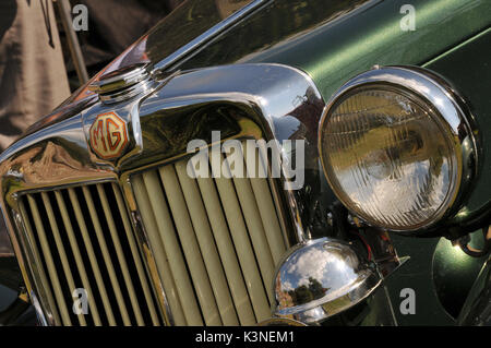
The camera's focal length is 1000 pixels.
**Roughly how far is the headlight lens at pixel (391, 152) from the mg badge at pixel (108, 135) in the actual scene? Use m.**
0.38 metres

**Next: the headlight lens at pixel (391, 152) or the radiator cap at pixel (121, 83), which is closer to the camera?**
the headlight lens

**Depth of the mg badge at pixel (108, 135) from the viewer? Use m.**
1.27 metres

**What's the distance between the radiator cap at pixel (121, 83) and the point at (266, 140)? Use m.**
0.22 metres

